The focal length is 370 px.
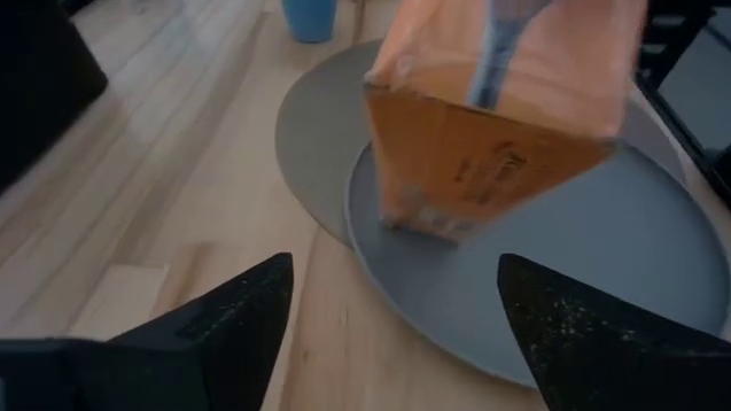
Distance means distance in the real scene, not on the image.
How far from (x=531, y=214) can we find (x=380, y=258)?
0.128m

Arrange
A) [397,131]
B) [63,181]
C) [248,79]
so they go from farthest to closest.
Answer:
[248,79] → [63,181] → [397,131]

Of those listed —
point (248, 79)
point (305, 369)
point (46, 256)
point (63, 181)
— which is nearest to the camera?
point (305, 369)

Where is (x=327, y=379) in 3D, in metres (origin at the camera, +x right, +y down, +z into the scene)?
(-0.022, 0.099, 0.210)

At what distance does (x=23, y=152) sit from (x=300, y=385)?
0.307 m

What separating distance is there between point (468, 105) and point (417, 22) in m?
0.024

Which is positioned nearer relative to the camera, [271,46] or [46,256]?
[46,256]

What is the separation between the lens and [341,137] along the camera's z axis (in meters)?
0.348

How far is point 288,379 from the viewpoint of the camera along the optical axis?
21.0cm

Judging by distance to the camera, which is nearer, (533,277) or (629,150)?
(533,277)

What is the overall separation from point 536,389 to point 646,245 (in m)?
0.146

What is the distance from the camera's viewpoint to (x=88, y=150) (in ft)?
1.085

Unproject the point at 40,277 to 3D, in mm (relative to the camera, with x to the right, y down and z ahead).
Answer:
(-218, 48, 248)

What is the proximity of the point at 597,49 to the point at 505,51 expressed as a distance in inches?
0.96

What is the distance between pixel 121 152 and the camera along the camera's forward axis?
33.0 cm

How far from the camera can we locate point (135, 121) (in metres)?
0.359

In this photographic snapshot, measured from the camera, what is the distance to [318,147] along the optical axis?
1.109ft

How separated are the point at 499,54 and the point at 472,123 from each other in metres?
0.017

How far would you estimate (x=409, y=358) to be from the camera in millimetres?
219

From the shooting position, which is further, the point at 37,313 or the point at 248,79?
the point at 248,79

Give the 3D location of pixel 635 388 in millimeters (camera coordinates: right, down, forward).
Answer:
(44, 30, 60)

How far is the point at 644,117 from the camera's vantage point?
378 millimetres

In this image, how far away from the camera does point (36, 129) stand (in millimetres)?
321
